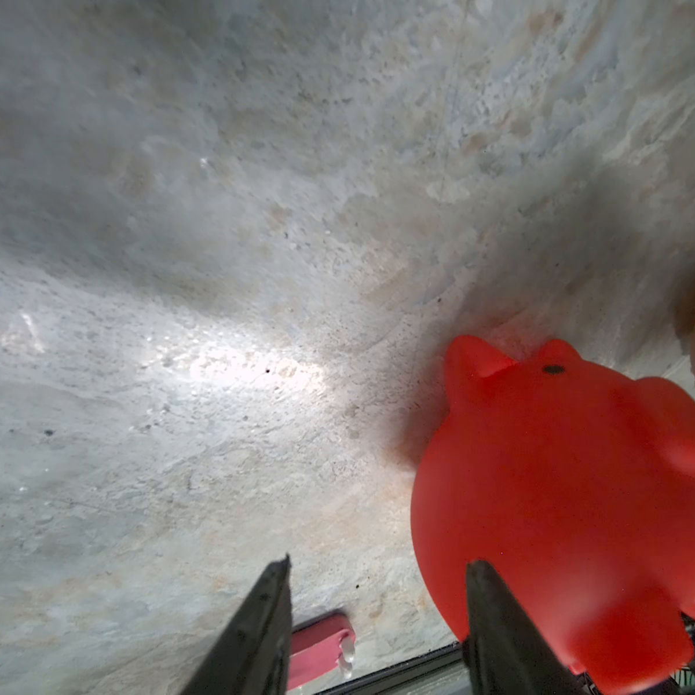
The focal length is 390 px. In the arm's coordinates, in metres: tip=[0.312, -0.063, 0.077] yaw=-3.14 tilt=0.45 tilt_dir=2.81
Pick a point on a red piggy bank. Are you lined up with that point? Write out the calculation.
Red piggy bank: pixel (572, 483)
Going straight down, the gripper lands at: (302, 399)
Gap right in the image ≈ 0.062 m
Gap up in the image ≈ 0.001 m
Image right, in the arm's axes = (cos(yaw), sin(yaw)) = (cos(-3.14), sin(-3.14)) = (-1.000, -0.002)
Image up, in the arm's axes = (-sin(yaw), cos(yaw)) = (0.002, -1.000)
Move = gap right × image right + gap up × image up = 0.062 × (-1.000, -0.002) + 0.001 × (0.002, -1.000) = (-0.062, -0.001) m
New position = tip + move = (0.312, -0.063) + (-0.062, -0.001) = (0.250, -0.064) m
Length of the move = √((-0.062)² + (-0.001)²) = 0.062 m
Lined up (within 0.02 m)? 0.062 ≥ 0.02, so no
